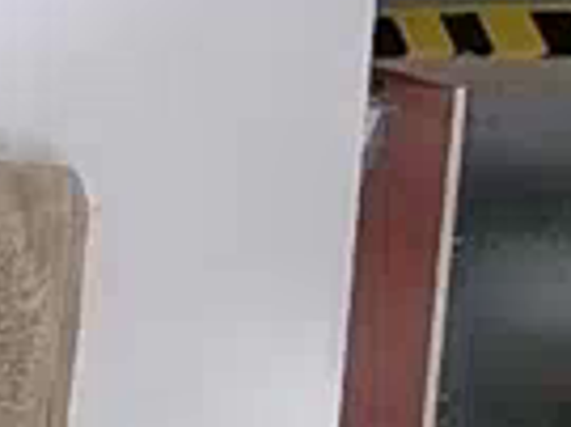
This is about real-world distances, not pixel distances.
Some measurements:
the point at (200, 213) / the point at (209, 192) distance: 0.009 m
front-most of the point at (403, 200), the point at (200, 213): The point at (200, 213)
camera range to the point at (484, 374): 3.544 m
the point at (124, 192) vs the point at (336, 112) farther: The point at (336, 112)
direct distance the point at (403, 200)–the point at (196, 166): 2.464 m
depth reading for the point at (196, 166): 0.319 m
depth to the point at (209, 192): 0.327 m
